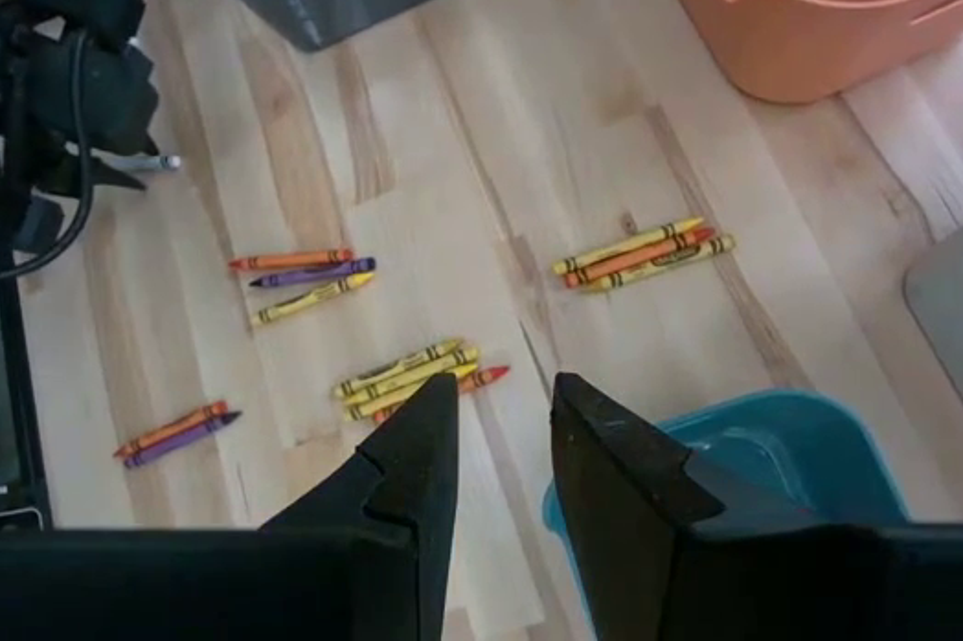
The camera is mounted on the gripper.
how far ahead of the gripper tips is the orange crayon near (686, 239) along its axis
(Unit: cm)
That'd be 24.7 cm.
distance from camera to the purple crayon near (362, 265), in cm?
Roughly 39.7 cm.
From the jaws, how far left or right is the purple crayon near (362, 265), in cm?
Roughly 7.5 cm to the left.
Relative to my fingertips, how far to the side is the orange crayon near (686, 239), in cm?
It's 12.3 cm to the right.
